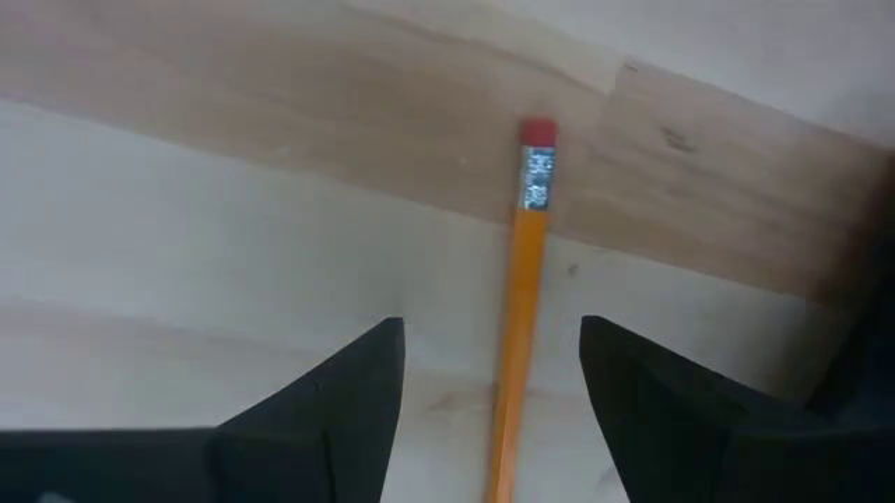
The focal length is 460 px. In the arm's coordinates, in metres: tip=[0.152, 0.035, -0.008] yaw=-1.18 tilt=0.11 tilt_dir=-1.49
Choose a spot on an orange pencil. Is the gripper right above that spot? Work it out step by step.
Orange pencil: pixel (539, 127)
Spot straight below the gripper: (489, 321)
Gap right in the image ≈ 0.010 m
Gap up in the image ≈ 0.047 m
Image right, in the arm's axes = (cos(yaw), sin(yaw)) = (cos(-1.18), sin(-1.18)) = (0.381, -0.925)
Image up, in the arm's axes = (-sin(yaw), cos(yaw)) = (0.925, 0.381)
Move = gap right · image right + gap up · image up = 0.010 · (0.381, -0.925) + 0.047 · (0.925, 0.381) = (0.047, 0.009) m
New position = tip + move = (0.152, 0.035) + (0.047, 0.009) = (0.199, 0.044) m
Distance to move = √(0.047² + 0.009²) = 0.048 m
Lined up (within 0.02 m)? 0.048 ≥ 0.02, so no
